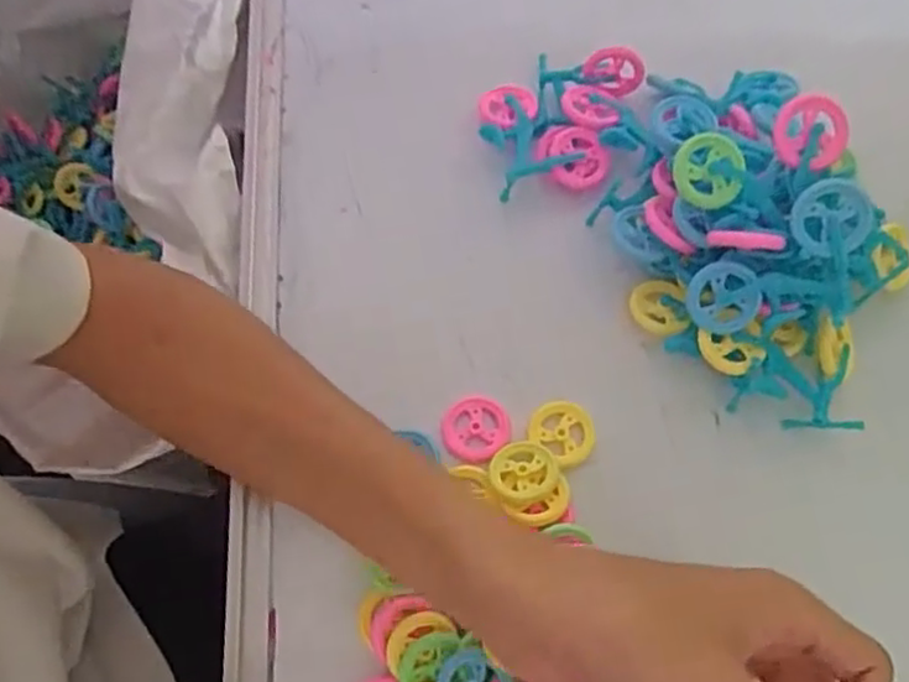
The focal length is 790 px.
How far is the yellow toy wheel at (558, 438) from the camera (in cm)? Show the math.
Opposite edges: (536, 409), (591, 454)
True span: about 3.1 cm
Span in the image = sqrt((591 - 536)^2 + (454 - 409)^2) = 71 px
Depth = focal length * true span / span in the image = 790 * 3.1 / 71 = 34.5 cm
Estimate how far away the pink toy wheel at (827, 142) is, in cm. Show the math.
Opposite edges: (812, 92), (812, 171)
True span: about 3.2 cm
Span in the image = 171 - 92 = 79 px
Depth = focal length * true span / span in the image = 790 * 3.2 / 79 = 32.0 cm
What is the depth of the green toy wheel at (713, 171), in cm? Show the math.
Opposite edges: (708, 131), (708, 211)
True span: about 3.2 cm
Span in the image = 211 - 131 = 80 px
Depth = focal length * true span / span in the image = 790 * 3.2 / 80 = 31.6 cm
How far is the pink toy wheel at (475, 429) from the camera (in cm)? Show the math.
Opposite edges: (440, 429), (512, 429)
True span: about 3.2 cm
Span in the image = 512 - 440 = 72 px
Depth = focal length * true span / span in the image = 790 * 3.2 / 72 = 35.1 cm
